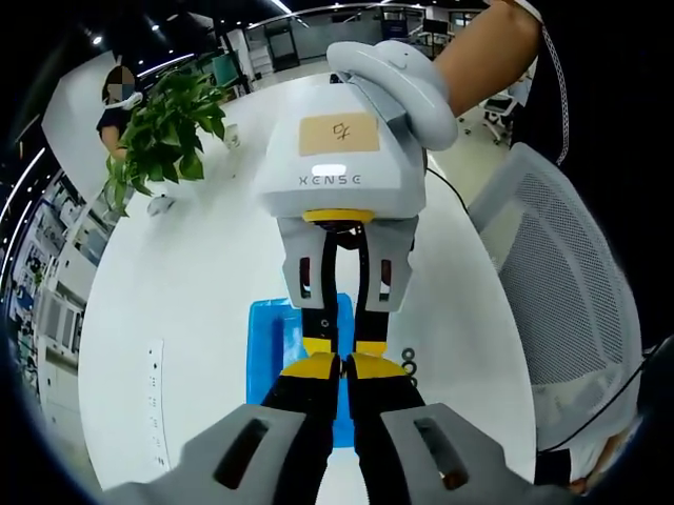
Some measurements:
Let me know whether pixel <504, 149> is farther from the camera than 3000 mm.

No.

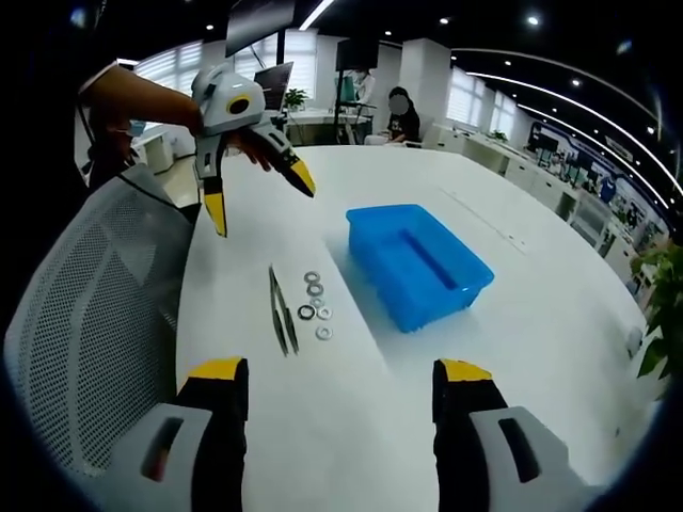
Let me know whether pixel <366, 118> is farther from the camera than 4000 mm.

No.

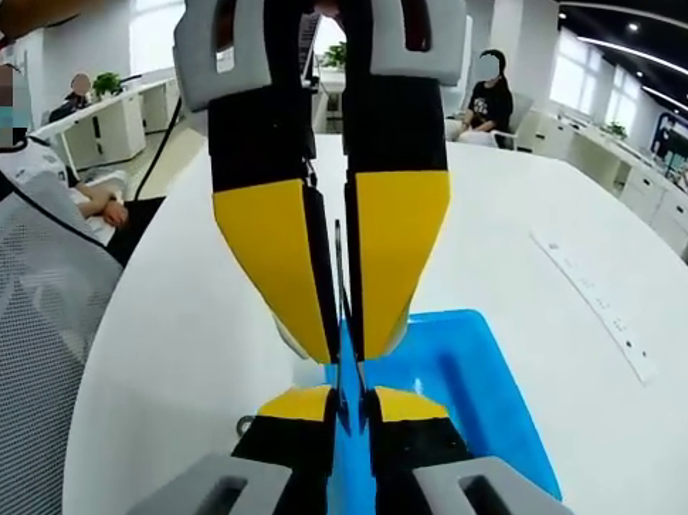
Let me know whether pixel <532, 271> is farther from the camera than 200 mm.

Yes.

